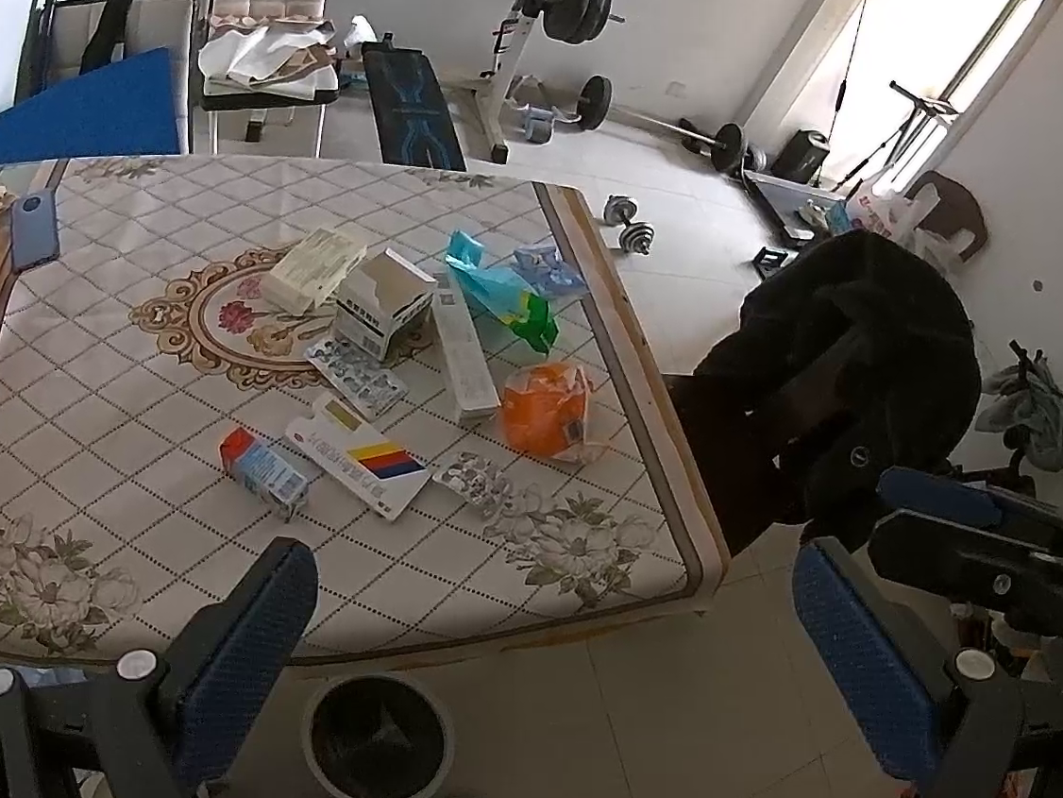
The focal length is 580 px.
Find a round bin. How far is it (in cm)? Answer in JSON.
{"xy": [378, 737], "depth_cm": 88.0}
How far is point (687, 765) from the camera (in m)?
1.140
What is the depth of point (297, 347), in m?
0.611
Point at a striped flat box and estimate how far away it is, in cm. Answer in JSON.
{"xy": [366, 464], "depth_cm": 55.7}
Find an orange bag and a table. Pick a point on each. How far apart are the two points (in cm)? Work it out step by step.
Orange bag: at (548, 400), depth ≈ 64.8 cm
Table: at (76, 485), depth ≈ 41.7 cm
Offset across the image ≈ 46.4 cm
Depth offset = 64.8 - 41.7 = 23.1 cm
Distance = √(offset across the image² + depth offset²) = √(46.4² + 23.1²) = 51.8 cm
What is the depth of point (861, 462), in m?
1.027
